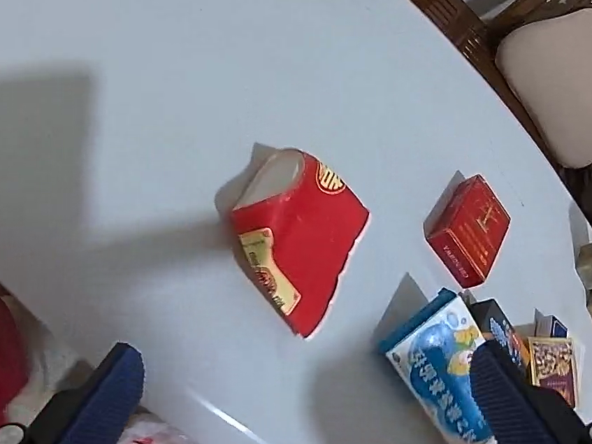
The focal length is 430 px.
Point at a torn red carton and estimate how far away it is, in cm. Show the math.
Pixel: (299, 233)
Endpoints: (226, 184), (342, 273)
Span in pixels = √((342 − 226)² + (273 − 184)²) = 146 px
Physical span ≈ 8.7 cm
Depth = focal length × physical span / span in pixels = 430 × 8.7 / 146 = 25.6 cm
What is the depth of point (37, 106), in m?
0.20
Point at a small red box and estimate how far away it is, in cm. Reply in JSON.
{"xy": [468, 229], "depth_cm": 32.2}
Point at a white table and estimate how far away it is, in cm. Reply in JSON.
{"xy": [86, 23], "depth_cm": 22.6}
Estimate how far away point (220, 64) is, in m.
0.27
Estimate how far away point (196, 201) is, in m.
0.23
